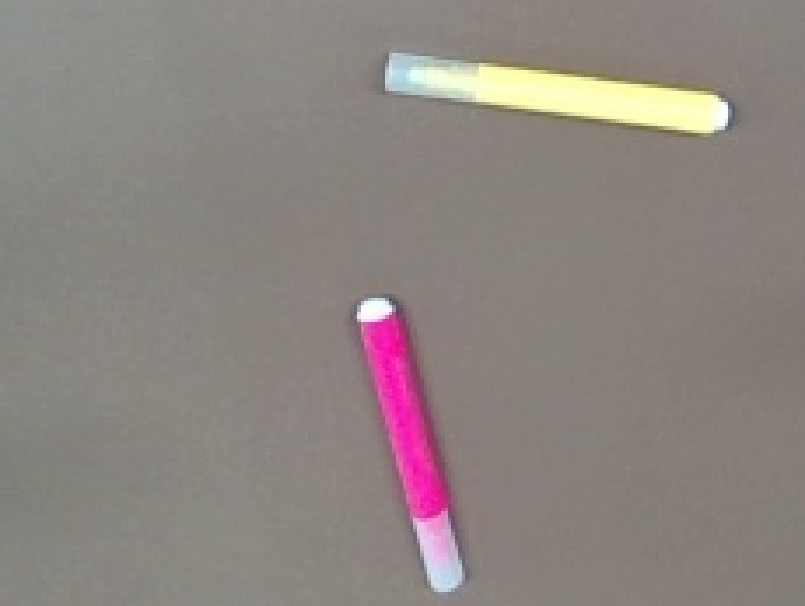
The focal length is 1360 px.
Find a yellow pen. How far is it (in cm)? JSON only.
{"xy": [414, 75], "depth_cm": 52.5}
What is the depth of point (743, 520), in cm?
58.2
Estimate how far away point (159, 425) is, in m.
0.573
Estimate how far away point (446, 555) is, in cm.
58.8
